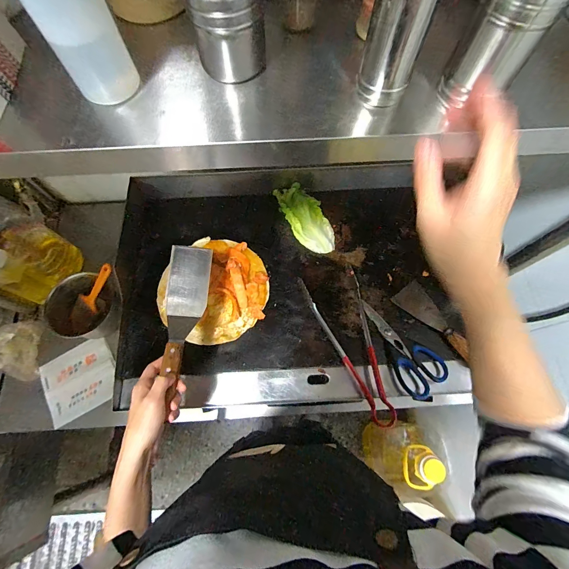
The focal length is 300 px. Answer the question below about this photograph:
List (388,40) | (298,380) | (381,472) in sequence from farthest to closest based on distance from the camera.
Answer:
(381,472) > (298,380) > (388,40)

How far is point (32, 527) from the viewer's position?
757mm

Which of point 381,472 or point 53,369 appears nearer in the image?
point 53,369

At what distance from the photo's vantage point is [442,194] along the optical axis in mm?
232

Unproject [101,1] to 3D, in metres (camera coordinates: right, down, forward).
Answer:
(-0.156, -0.242, 0.260)

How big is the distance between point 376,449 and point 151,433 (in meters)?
1.137

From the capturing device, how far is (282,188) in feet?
2.237

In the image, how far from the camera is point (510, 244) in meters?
0.739

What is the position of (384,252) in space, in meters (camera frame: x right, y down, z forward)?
(0.211, -0.068, 0.646)

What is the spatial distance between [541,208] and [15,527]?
141.3 centimetres

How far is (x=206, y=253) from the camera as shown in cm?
53.9

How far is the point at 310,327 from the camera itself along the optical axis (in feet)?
1.915

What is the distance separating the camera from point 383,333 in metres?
0.577

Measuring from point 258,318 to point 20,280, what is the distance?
1.965 ft

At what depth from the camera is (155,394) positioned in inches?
15.45

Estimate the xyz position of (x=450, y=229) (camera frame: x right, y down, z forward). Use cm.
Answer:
(12.4, -4.1, 22.8)

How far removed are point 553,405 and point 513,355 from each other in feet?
0.242

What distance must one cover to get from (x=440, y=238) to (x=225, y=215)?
51.7cm

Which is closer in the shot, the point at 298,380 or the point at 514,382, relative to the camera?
the point at 514,382

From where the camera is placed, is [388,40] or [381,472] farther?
[381,472]

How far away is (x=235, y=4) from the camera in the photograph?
0.266 metres

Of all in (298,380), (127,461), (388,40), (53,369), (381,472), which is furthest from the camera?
(381,472)

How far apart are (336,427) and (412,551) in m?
1.240
